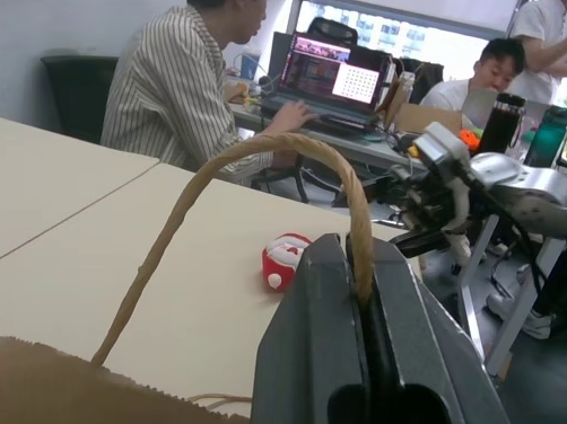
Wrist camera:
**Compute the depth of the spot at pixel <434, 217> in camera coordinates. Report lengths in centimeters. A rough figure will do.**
39 cm

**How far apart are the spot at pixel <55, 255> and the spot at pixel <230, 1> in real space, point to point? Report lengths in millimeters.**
838 mm

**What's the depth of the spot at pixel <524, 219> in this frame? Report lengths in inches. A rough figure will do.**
16 in

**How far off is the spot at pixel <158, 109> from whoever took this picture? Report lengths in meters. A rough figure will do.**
1.02 m

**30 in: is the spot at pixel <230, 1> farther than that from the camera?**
yes

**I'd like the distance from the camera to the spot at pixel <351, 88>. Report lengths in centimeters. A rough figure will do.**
146 cm

